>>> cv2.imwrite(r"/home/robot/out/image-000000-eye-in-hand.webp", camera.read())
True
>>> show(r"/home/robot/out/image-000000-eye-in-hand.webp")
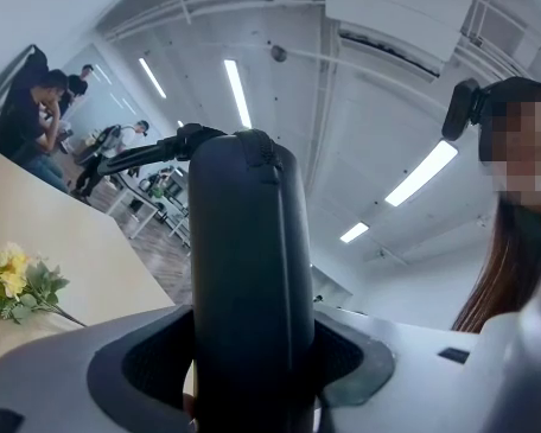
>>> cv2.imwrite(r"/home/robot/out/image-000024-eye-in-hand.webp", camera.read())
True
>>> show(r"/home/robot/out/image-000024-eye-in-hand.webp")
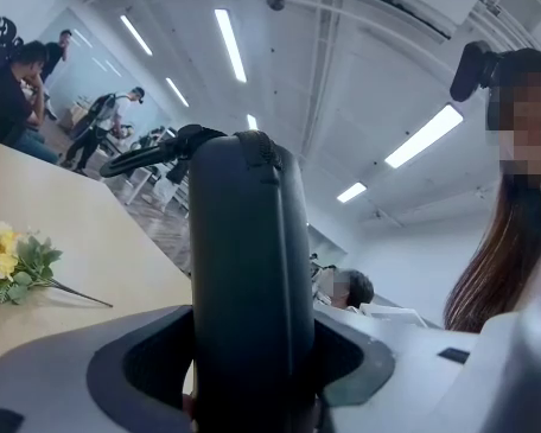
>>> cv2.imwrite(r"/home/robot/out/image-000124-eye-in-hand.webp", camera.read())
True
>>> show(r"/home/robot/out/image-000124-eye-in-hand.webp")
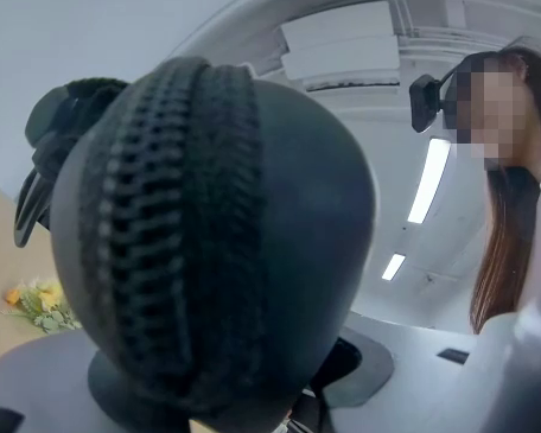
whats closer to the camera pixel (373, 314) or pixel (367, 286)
Closer: pixel (373, 314)

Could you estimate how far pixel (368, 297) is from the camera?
Looks like 4350 mm.

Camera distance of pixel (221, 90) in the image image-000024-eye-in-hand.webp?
Approximately 3995 mm.

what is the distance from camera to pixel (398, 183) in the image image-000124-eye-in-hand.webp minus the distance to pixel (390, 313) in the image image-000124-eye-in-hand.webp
Estimated -1107 mm.

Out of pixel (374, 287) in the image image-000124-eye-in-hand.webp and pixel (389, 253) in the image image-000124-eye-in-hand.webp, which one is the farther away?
pixel (374, 287) in the image image-000124-eye-in-hand.webp

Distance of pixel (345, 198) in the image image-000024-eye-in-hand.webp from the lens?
About 3610 mm from the camera.

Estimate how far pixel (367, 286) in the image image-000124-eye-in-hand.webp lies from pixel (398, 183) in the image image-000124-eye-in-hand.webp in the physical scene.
That's roughly 3080 mm.

